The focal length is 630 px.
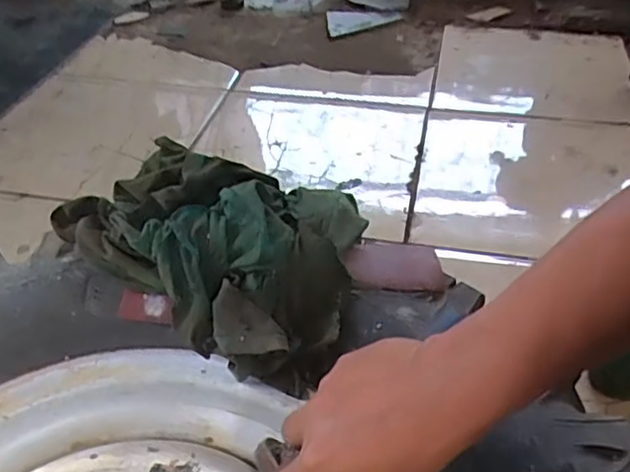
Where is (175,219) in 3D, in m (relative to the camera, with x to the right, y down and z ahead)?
(-0.117, -0.014, 0.530)

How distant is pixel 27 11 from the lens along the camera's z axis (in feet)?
4.994

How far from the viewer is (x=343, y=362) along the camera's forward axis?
0.380 meters

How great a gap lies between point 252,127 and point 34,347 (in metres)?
0.676

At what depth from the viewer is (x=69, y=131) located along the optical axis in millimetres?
1119

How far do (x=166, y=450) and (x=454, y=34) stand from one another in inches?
46.78

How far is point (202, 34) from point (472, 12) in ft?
2.109

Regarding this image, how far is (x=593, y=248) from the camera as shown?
13.59 inches

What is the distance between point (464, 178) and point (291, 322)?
0.621 meters

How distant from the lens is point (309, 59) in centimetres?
135.2

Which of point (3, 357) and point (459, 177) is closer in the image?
point (3, 357)

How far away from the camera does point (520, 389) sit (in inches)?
12.97

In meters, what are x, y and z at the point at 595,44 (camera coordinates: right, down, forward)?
(0.626, -0.428, 1.406)

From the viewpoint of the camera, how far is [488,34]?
143.6cm

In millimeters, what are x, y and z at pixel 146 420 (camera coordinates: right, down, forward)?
(-142, 156, 533)

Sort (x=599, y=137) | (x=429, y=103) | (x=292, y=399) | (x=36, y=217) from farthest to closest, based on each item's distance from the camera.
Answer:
(x=429, y=103)
(x=599, y=137)
(x=36, y=217)
(x=292, y=399)

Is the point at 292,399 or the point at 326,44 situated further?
the point at 326,44

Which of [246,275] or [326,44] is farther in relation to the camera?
[326,44]

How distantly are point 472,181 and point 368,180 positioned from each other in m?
0.174

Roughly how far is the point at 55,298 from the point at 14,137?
0.680 metres

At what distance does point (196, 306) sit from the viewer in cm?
51.1

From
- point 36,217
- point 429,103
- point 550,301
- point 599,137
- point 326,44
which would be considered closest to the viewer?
point 550,301

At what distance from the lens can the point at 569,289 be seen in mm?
346
